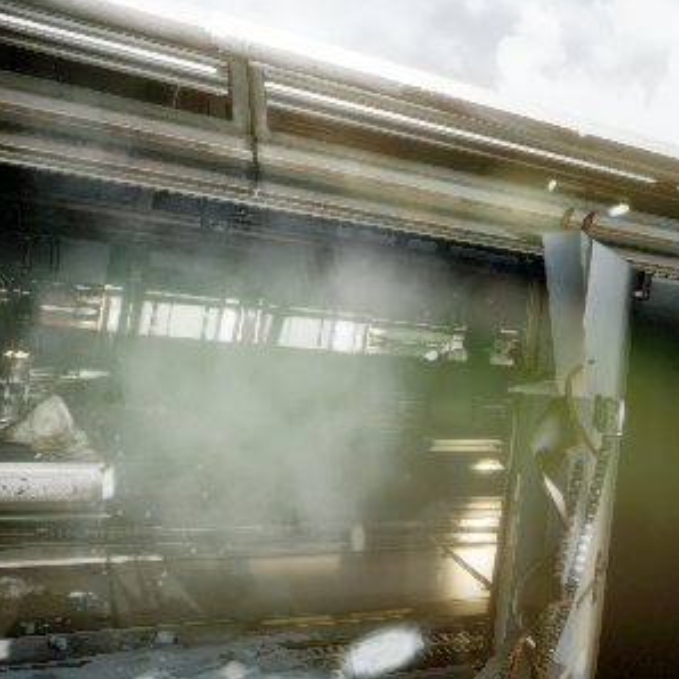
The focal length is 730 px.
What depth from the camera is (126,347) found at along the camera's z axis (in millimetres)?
11238

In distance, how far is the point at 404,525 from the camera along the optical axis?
31.3ft

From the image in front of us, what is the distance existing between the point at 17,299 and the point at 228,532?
146 inches

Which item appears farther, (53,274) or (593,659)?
(53,274)

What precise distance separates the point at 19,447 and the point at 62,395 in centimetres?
95

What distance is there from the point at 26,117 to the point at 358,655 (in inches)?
186

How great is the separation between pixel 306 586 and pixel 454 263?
5653mm

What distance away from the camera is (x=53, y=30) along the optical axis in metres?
4.19

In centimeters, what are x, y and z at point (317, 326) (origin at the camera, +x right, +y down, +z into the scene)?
(-28, -27, 1208)

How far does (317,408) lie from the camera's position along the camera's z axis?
12229 mm

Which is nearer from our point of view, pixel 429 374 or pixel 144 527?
pixel 144 527

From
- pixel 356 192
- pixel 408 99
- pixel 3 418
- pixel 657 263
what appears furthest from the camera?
pixel 3 418

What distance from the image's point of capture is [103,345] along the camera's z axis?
36.4ft

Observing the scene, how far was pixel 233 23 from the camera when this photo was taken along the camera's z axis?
6001 millimetres

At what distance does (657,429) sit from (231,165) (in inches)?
110

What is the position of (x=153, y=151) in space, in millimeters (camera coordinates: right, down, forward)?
(-816, -866, 3371)

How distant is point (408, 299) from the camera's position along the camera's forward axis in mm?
12505

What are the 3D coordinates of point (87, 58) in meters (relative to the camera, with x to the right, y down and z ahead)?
(-1.53, -1.77, 4.62)

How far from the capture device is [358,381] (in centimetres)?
1238

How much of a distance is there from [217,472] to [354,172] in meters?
6.75

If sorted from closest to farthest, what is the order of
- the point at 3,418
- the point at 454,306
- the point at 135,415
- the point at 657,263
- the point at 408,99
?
the point at 657,263 → the point at 408,99 → the point at 3,418 → the point at 135,415 → the point at 454,306

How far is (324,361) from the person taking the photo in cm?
1218
